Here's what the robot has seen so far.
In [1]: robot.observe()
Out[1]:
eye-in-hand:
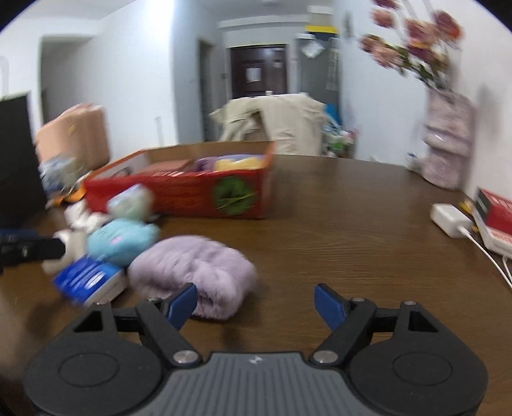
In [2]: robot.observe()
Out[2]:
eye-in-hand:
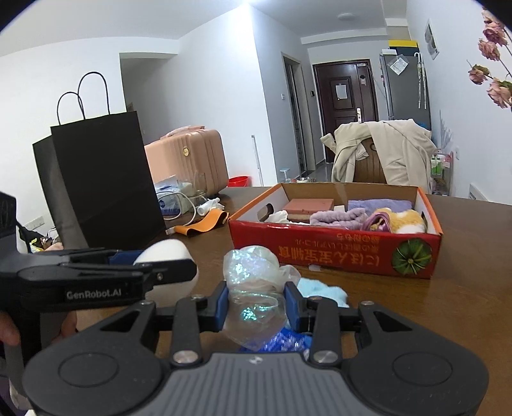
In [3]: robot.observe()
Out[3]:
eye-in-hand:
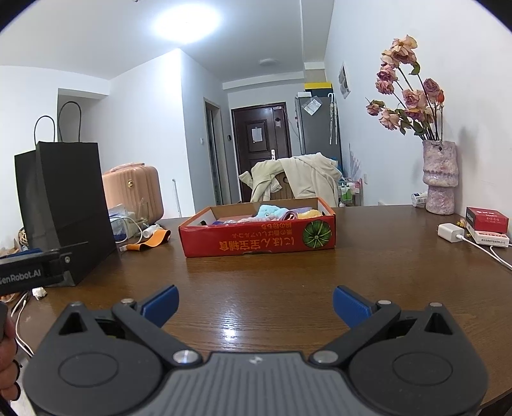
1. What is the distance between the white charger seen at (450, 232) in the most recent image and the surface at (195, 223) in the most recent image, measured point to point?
Close to 2.0 feet.
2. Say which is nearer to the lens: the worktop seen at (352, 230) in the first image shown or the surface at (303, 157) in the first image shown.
Looks like the worktop seen at (352, 230) in the first image shown.
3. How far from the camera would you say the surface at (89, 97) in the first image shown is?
7.9 feet, roughly.
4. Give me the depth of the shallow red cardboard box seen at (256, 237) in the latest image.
Close to 1.5 feet.
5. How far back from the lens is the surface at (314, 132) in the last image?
Roughly 9.6 feet.
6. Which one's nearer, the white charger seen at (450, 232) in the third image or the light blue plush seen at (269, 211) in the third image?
The white charger, it seems.
